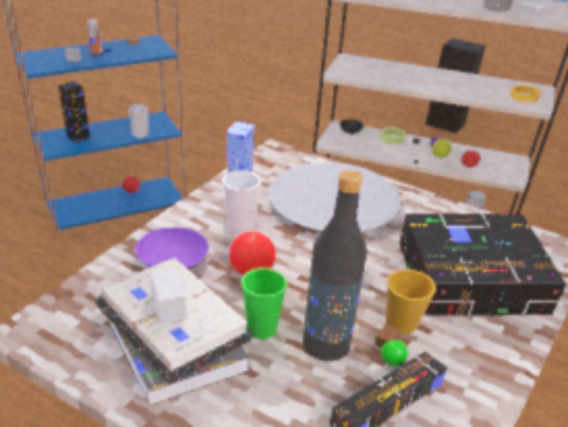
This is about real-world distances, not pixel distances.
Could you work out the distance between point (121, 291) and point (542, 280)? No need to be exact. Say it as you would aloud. Sixty-seven centimetres.
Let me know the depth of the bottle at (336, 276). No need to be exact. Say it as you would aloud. Eighty-eight centimetres.
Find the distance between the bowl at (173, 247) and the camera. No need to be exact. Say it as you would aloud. One hundred eighteen centimetres.
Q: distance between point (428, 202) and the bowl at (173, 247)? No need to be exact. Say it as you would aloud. Fifty-four centimetres.
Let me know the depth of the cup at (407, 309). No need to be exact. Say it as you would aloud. Ninety-nine centimetres.
